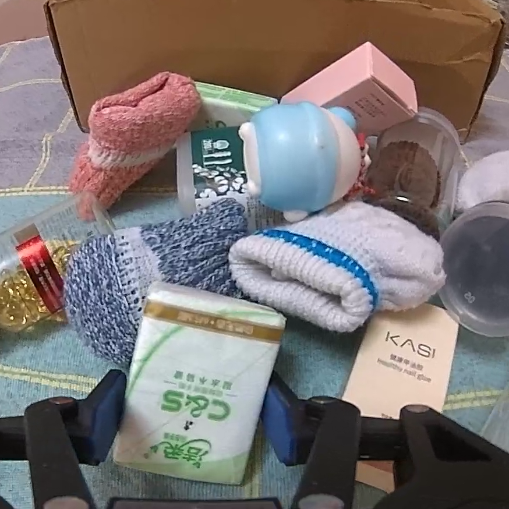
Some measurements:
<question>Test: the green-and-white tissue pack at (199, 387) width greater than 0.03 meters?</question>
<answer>Yes</answer>
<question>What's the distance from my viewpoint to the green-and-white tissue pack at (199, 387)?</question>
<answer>12.9 centimeters</answer>
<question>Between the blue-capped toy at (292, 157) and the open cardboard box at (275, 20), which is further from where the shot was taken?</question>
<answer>The open cardboard box</answer>
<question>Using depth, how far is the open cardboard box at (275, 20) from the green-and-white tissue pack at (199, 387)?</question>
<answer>19.8 centimeters</answer>
